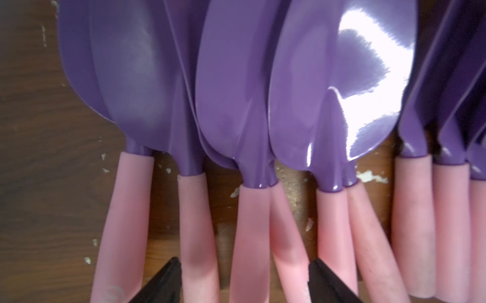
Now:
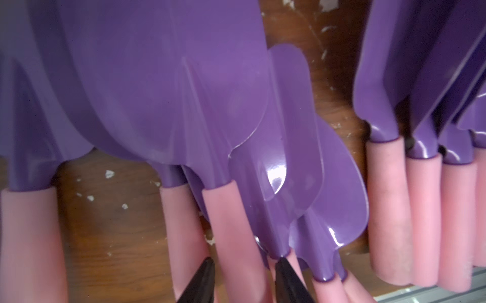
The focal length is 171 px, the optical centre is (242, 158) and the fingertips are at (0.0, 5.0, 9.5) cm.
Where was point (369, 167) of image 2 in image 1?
[398, 179]
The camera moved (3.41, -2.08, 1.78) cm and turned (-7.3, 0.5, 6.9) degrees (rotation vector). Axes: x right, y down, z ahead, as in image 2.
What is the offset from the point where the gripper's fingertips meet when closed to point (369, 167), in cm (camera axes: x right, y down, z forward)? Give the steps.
In image 1: (398, 179)
Lens distortion: small
Corrected for the turn = (398, 179) rotated by (7.3, -0.5, -6.9) degrees = (395, 138)
Disparity in y = 138 − 167 = -29 px
Pixels from centre = 138 − 158 = -20 px
Depth = (focal length × move down − pixels from centre × move ahead) / disparity = (171 × (-2.08) − (-20) × 1.78) / (-29) = (-355.68 − (-35.6)) / (-29) = -320.08 / (-29) = 11.0 cm
Right of the camera = (x − centre x) × depth / focal length = (369 − 242) × 11.0 / 171 = 8.2 cm
Down from the camera = (y − centre y) × depth / focal length = (167 − 158) × 11.0 / 171 = 0.6 cm
Offset = (right, down, depth) − fingertips = (8.2, 0.6, 11.0) − (0.0, 5.0, 9.5) = (8.2, -4.4, 1.5) cm
Between the fingers? no
